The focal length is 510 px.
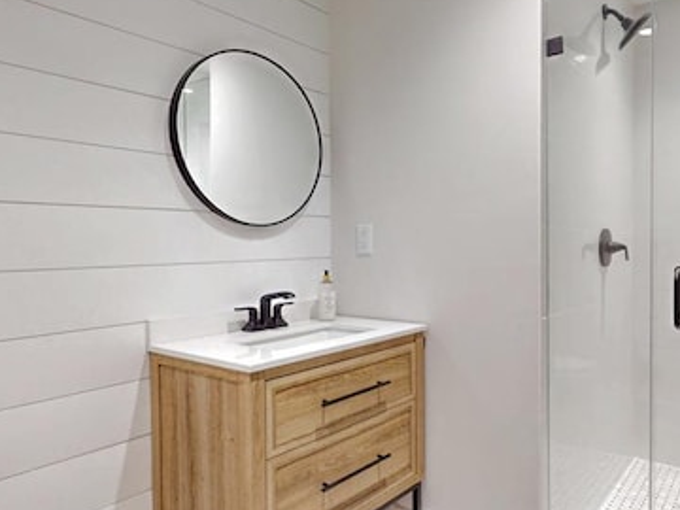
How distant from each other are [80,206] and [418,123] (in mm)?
1159

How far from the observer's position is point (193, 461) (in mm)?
1586

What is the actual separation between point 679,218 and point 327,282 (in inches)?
63.1

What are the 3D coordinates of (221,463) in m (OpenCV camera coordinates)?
(-0.30, 0.57, 1.48)

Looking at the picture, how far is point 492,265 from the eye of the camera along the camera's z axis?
1.76m

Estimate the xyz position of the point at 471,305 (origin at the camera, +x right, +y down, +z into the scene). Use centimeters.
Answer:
(49, 18, 182)

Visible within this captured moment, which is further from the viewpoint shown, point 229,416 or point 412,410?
point 412,410

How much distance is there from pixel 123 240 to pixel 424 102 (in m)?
1.14

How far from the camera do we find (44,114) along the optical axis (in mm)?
1538

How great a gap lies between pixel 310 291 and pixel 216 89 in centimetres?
86

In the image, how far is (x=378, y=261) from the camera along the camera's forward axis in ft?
6.95

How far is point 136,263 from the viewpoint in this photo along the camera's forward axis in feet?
5.59

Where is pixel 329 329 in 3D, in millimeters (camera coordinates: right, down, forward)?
(-21, 294, 2054)

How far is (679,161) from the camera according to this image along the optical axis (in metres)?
2.09

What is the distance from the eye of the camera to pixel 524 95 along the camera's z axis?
1658 mm

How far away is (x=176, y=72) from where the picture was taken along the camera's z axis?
181 centimetres

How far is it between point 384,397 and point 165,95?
1.24 meters

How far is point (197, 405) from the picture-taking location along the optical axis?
1.56 metres

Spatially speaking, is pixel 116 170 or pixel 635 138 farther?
pixel 635 138

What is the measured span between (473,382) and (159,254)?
3.78ft

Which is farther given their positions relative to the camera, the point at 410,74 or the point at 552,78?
the point at 410,74
